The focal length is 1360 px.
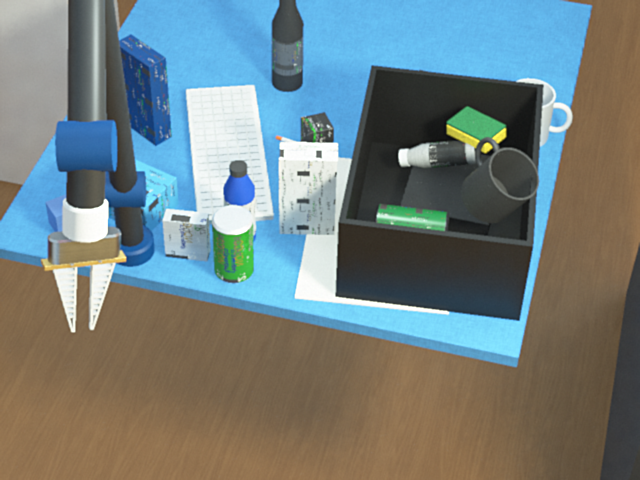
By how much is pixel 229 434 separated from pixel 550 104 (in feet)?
3.588

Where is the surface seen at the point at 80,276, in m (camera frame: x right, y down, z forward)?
(-0.592, 0.090, 3.365)

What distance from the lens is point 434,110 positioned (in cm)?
241.0

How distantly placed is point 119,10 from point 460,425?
182.0 centimetres

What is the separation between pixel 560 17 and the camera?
2780 millimetres

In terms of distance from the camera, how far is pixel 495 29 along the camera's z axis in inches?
108.11

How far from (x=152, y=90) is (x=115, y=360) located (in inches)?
38.58

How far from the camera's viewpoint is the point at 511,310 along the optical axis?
7.123 feet

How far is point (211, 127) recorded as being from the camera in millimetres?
2487

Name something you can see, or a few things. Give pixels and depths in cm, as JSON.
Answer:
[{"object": "keyboard", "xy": [224, 141], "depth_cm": 246.0}, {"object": "can", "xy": [233, 244], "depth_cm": 216.5}]

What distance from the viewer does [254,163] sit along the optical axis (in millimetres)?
2419

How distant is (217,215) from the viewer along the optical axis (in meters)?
2.172

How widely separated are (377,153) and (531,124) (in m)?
0.280

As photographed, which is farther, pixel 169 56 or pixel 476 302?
pixel 169 56

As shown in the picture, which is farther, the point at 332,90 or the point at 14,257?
the point at 332,90

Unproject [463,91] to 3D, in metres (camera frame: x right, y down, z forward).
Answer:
(0.250, -0.259, 2.371)

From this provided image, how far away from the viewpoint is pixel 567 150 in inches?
147.16

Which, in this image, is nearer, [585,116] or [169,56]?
[169,56]
